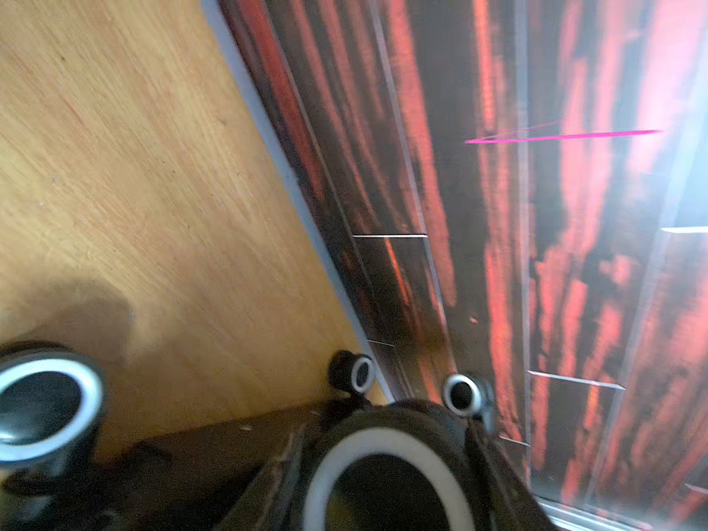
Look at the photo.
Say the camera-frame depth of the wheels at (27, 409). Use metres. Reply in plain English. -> Roughly 0.172 m.
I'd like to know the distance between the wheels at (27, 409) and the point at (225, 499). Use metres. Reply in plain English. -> My estimate is 0.124 m.
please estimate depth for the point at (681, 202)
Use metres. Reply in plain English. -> The camera is 0.224 m from the point at (681, 202).
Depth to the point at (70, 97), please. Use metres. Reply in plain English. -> About 0.220 m from the camera.
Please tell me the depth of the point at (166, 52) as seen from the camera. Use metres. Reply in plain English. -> Roughly 0.272 m from the viewpoint.
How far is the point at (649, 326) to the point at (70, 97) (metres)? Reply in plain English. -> approx 0.546 m
